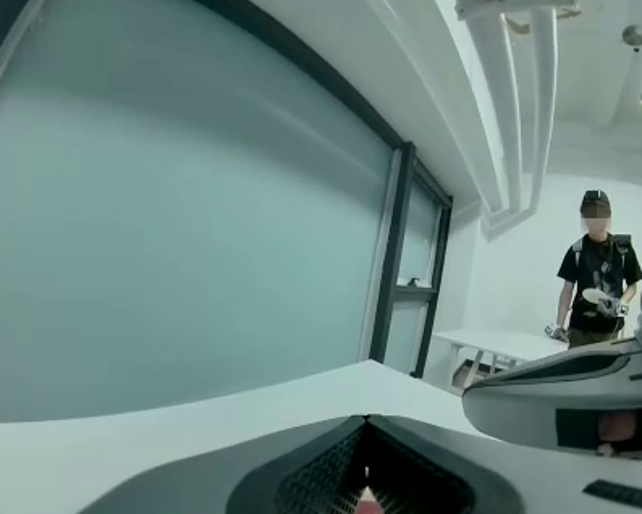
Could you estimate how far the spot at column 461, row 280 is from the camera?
180.8 centimetres
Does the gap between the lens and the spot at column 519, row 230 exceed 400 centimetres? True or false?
False
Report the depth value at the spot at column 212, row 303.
73.2 centimetres
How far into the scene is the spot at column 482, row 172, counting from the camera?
172.2 centimetres
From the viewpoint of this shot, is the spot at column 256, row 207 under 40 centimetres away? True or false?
False
